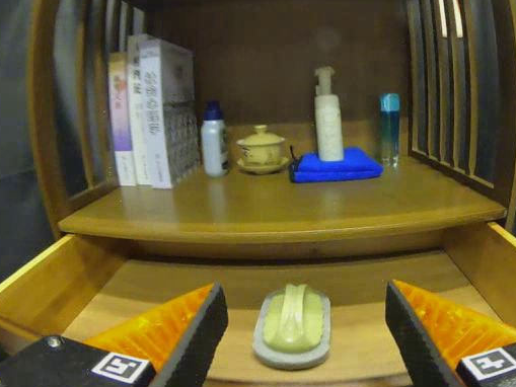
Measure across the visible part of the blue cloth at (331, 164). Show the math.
Actual size ≈ 12.0 cm
Endpoints: (296, 167), (374, 162)
Apparent size = √((374 - 296)² + (167 - 162)²) = 78 px
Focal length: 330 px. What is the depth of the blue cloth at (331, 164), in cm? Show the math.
Depth = focal length · actual size / apparent size = 330 · 12.0 / 78 = 50.8 cm
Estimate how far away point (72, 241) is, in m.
0.310
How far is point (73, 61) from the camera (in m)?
0.828
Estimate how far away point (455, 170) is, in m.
0.451
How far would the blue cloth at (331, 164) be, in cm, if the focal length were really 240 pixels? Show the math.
Depth = focal length · actual size / apparent size = 240 · 12.0 / 78 = 36.9 cm
